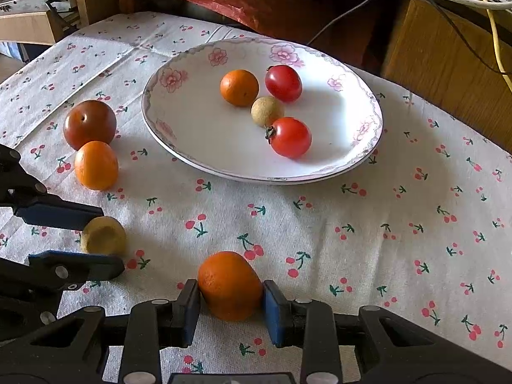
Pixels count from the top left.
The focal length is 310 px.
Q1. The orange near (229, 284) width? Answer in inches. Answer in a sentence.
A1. To grasp the orange near (229, 284), the gripper must open about 1.1 in.

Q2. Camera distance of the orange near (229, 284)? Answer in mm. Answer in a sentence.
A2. In camera coordinates, the orange near (229, 284) has a depth of 135 mm.

